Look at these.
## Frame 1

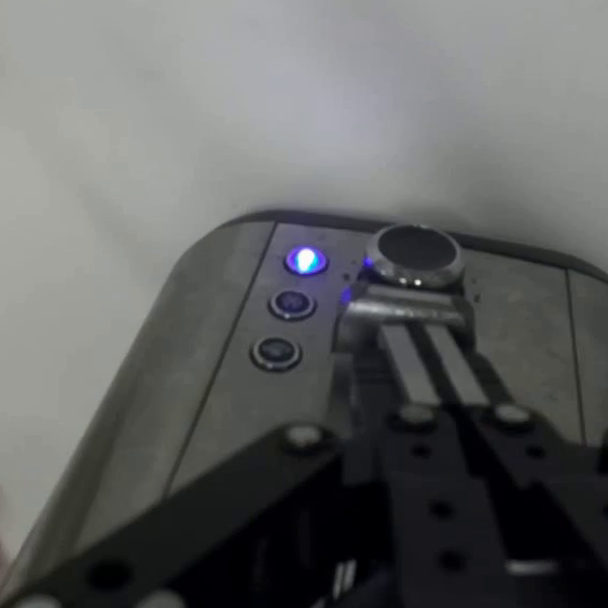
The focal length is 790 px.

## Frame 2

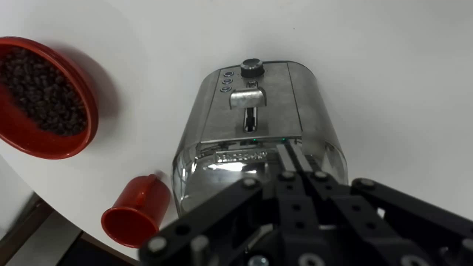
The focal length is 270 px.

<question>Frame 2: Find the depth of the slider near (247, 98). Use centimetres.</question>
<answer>22.3</answer>
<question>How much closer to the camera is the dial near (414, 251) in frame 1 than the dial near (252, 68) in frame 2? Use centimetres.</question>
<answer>9.6</answer>
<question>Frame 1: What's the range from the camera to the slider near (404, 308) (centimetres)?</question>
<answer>17.4</answer>
